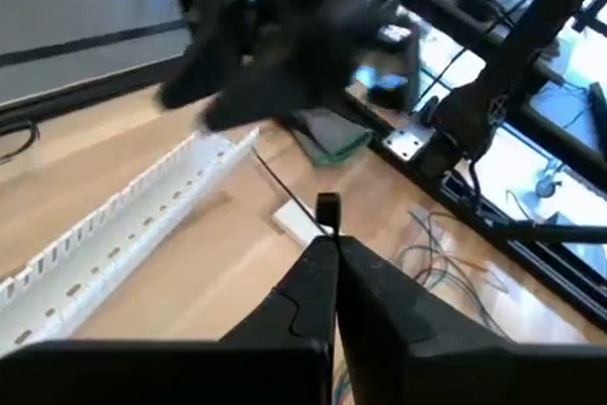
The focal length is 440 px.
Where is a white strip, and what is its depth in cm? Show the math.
Position in the image: (45, 300)
Edges: (59, 237), (110, 292)
Apparent size = √((110 - 59)² + (292 - 237)²) = 75 px
Actual size ≈ 6.5 cm
Depth = focal length · actual size / apparent size = 440 · 6.5 / 75 = 38.1 cm
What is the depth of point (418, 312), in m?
0.067
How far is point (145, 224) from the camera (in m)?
0.455
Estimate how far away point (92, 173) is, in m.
0.481
